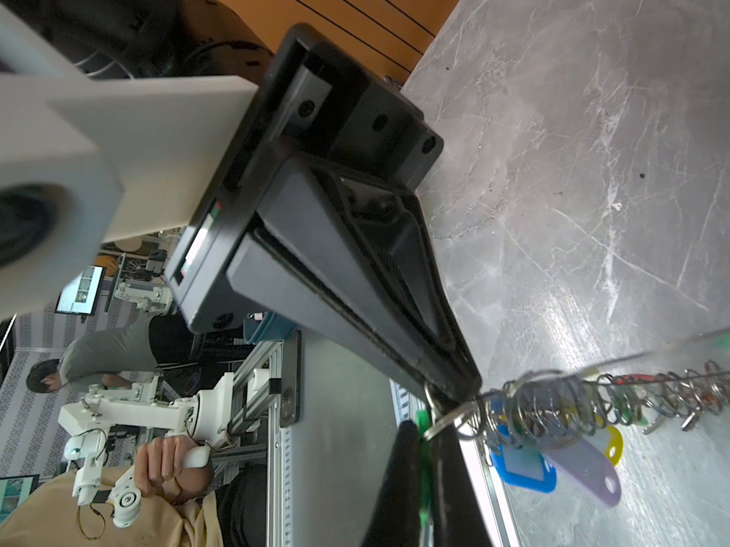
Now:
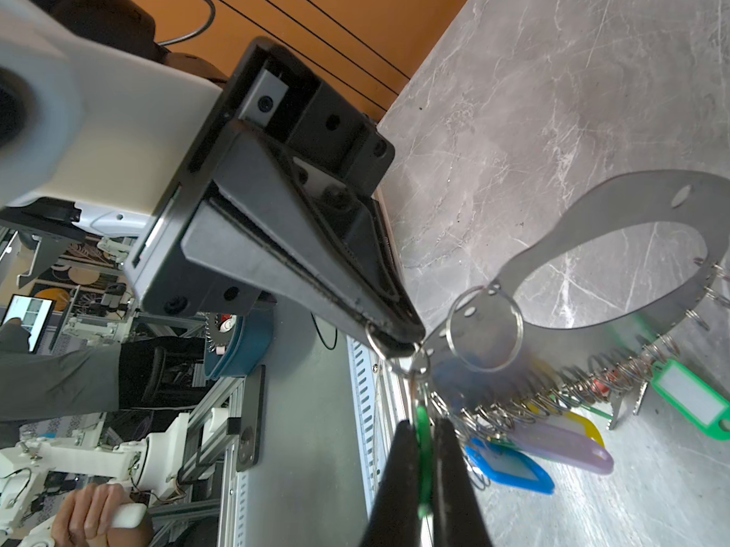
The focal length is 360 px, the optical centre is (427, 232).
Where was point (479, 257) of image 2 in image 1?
[514, 228]
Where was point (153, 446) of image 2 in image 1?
[204, 403]
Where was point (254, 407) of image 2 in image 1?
[293, 369]
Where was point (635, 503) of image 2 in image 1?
[682, 482]
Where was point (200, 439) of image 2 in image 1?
[245, 396]
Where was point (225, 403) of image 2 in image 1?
[265, 364]
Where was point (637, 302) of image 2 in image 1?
[691, 279]
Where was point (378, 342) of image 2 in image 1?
moved
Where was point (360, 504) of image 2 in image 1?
hidden
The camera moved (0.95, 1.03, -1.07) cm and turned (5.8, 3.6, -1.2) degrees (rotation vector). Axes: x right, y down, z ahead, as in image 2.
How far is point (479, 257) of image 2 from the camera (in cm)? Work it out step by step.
Same point in image 1: (514, 228)
Lens distortion: small
Corrected for the turn = (514, 228) rotated by (-5.8, -3.6, 1.2) degrees = (490, 266)
Shift in x = 490 - 479 = 11 px
Pixels from centre = 490 - 427 = 63 px
Depth = (focal length * move right - pixels from centre * move ahead) / shift = (360 * 0.95 - 63 * (-1.07)) / 11 = (342 - (-67.41)) / 11 = 409.41 / 11 = 37.2 cm
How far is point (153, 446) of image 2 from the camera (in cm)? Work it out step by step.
Same point in image 1: (204, 403)
Lens distortion: small, but non-square pixels can throw off triangulation
Depth by eye: about 82.0 cm
